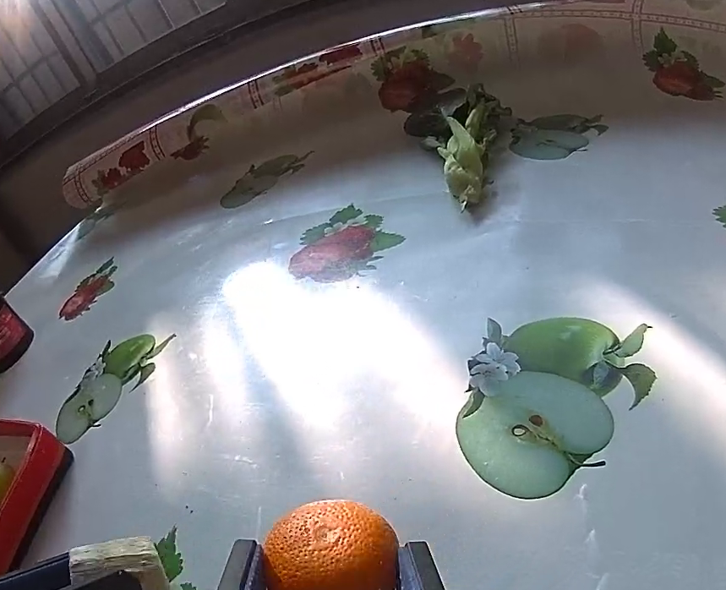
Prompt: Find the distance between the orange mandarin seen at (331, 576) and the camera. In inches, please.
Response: It's about 4.1 in away.

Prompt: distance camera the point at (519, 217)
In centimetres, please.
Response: About 29.6 cm.

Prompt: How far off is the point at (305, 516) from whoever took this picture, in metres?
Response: Around 0.116 m.

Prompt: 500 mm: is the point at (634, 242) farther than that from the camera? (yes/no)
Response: no

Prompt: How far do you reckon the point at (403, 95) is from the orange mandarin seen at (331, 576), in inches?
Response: Roughly 18.6 in in a straight line.

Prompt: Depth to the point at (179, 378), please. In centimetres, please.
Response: It's roughly 28.1 cm from the lens.

